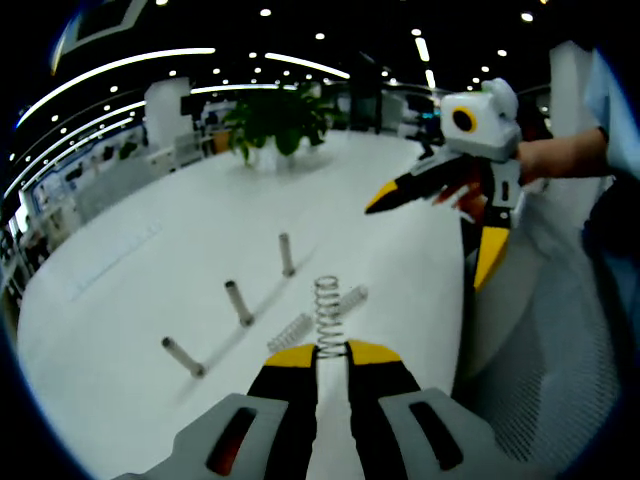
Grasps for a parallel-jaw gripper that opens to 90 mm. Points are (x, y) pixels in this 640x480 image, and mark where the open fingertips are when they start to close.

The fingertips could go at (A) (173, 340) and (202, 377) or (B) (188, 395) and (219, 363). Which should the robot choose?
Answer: A

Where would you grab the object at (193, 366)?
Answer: [[171, 373], [199, 344]]

